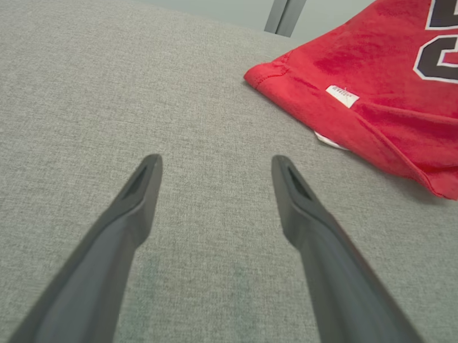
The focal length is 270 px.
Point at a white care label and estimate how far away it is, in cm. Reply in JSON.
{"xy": [346, 98], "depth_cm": 24.1}
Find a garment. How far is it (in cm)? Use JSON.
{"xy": [423, 85], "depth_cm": 22.1}
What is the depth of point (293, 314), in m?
0.142
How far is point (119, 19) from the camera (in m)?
0.320
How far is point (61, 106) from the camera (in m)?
0.196
